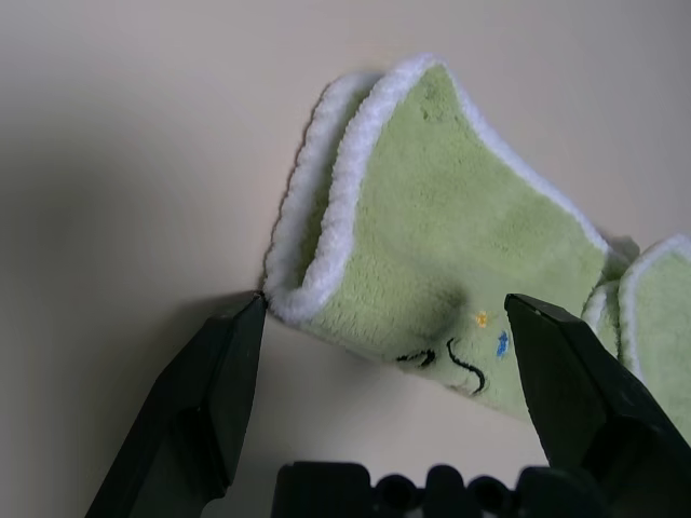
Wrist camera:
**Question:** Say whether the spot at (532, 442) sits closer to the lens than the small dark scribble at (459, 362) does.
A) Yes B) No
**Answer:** B

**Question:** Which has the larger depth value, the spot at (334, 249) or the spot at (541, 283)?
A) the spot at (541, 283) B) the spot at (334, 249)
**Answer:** A

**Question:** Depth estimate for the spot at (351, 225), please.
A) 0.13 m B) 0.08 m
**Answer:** A

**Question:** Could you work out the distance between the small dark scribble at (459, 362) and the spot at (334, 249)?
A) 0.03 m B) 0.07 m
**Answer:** B

